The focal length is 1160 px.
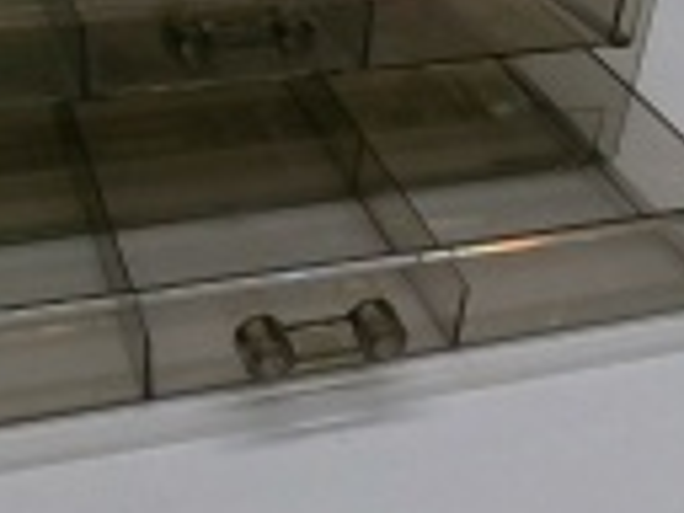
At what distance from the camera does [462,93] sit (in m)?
0.367

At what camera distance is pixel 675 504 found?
0.233 m

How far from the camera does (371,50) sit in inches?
11.70

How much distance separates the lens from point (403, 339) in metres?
0.247

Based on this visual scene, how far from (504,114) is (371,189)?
60 millimetres

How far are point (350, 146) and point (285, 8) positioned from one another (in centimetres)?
6.5

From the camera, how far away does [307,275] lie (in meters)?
0.239

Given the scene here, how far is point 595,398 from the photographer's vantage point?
258 millimetres

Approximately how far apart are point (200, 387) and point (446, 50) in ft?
0.377

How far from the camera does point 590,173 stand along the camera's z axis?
0.338 meters

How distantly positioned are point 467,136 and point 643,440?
0.421ft

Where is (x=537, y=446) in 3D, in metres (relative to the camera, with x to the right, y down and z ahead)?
(0.040, 0.040, 0.243)

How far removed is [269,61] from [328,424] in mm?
93

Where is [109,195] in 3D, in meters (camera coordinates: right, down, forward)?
(-0.063, -0.016, 0.310)

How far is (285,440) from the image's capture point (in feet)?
0.785

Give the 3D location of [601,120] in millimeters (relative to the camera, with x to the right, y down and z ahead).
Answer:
(71, -37, 331)

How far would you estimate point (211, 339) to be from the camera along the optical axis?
241 millimetres
